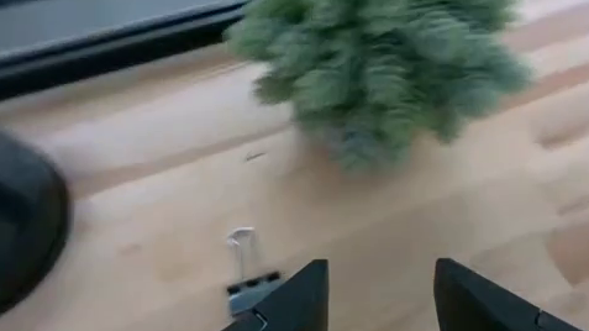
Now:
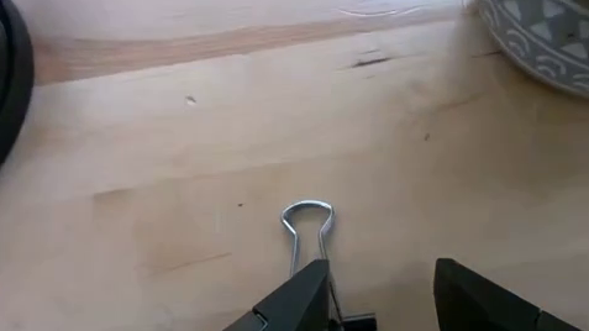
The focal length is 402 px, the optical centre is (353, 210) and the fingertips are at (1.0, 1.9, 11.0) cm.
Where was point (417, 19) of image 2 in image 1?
[272, 132]
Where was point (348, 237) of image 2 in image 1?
[263, 242]
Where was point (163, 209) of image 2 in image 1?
[162, 250]
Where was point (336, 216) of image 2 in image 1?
[254, 234]
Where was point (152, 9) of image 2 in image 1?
[131, 148]
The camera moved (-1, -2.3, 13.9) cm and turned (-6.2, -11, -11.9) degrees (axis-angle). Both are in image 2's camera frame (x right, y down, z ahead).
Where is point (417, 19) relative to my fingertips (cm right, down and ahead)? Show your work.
In image 1: (272, 132)
Lens distortion: small
With the camera's turn undone = (272, 132) rotated by (6.2, 11, 11.9) degrees = (371, 80)
Shift in y = 80 − 19 = 61 px
Pixels from centre = 80 − 210 = -130 px
Depth = (focal length × move down − pixels from centre × move ahead) ÷ shift = (402 × (-2.3) − (-130) × 13.9) ÷ 61 = (-924.6 − (-1807)) ÷ 61 = 882.4 ÷ 61 = 14.5 cm
Right of the camera = (x − centre x) × depth ÷ focal length = (417 − 353) × 14.5 ÷ 402 = 2.3 cm
Down from the camera = (y − centre y) × depth ÷ focal length = (19 − 210) × 14.5 ÷ 402 = -6.9 cm
From the fingertips = (right, down, depth) − fingertips = (2.3, -6.9, 14.5) − (1.0, 1.9, 11.0) = (1.3, -8.8, 3.5) cm
If I closed now, would that point be between the fingertips? no
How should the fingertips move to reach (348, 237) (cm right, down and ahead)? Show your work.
In image 1: (263, 242)
Lens distortion: small
With the camera's turn undone = (263, 242) rotated by (6.2, 11, 11.9) degrees = (341, 187)
Shift in y = 187 − 237 = -50 px
Pixels from centre = 187 − 210 = -23 px
Depth = (focal length × move down − pixels from centre × move ahead) ÷ shift = (402 × (-2.3) − (-23) × 13.9) ÷ (-50) = (-924.6 − (-319.7)) ÷ (-50) = -604.9 ÷ (-50) = 12.1 cm
Right of the camera = (x − centre x) × depth ÷ focal length = (348 − 353) × 12.1 ÷ 402 = -0.2 cm
Down from the camera = (y − centre y) × depth ÷ focal length = (237 − 210) × 12.1 ÷ 402 = 0.8 cm
From the fingertips = (right, down, depth) − fingertips = (-0.2, 0.8, 12.1) − (1.0, 1.9, 11.0) = (-1.2, -1.1, 1.1) cm
If I closed now, would that point be between the fingertips? maybe
